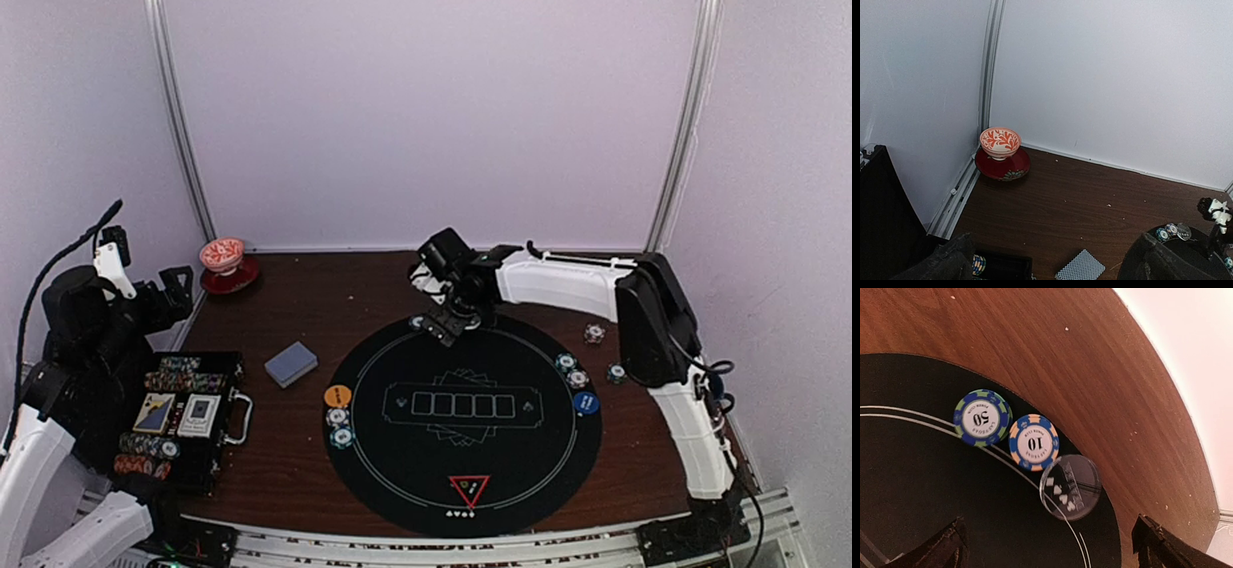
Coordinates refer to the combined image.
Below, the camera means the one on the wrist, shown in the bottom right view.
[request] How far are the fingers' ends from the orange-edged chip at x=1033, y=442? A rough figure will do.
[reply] 7 cm.
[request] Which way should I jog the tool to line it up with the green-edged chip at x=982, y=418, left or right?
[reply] Left.
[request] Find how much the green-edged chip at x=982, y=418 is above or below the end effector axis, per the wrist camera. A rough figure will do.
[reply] Up by 4 cm.
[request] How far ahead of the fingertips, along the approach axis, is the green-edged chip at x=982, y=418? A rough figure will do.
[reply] 7 cm.
